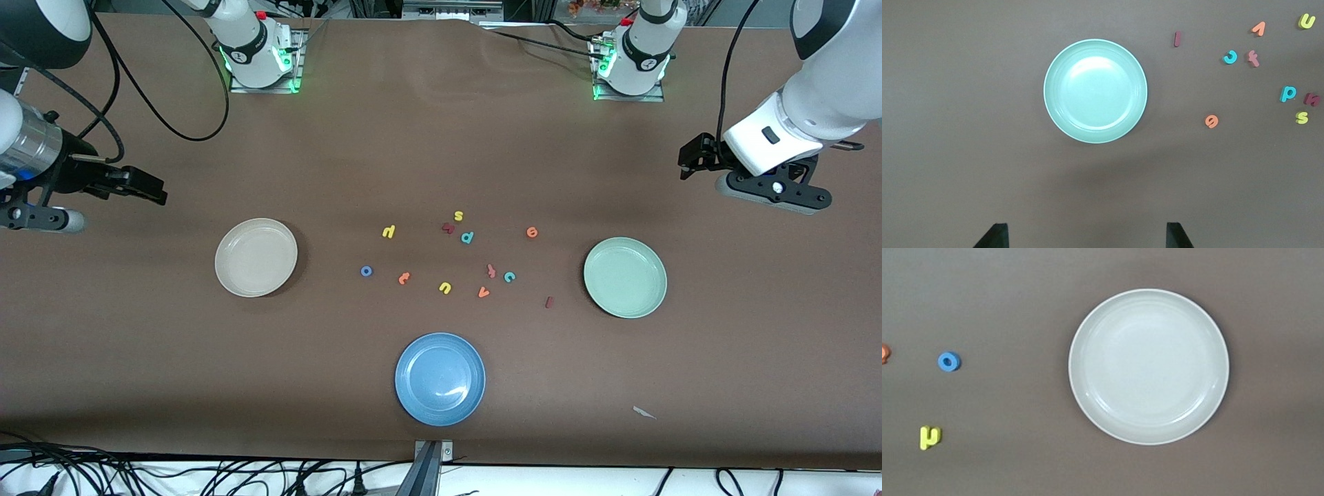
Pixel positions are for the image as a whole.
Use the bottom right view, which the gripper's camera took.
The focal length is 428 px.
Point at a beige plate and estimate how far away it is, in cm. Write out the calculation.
Location: (1149, 367)
Endpoints: (1068, 367), (1229, 367)
Size in pixels = 1229 − 1068 = 161 px
Physical size ≈ 20.0 cm
Depth = focal length × physical size ÷ size in pixels = 428 × 20.0 ÷ 161 = 53.2 cm
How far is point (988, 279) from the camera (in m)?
0.533
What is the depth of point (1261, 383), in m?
0.555
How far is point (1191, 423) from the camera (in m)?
0.552
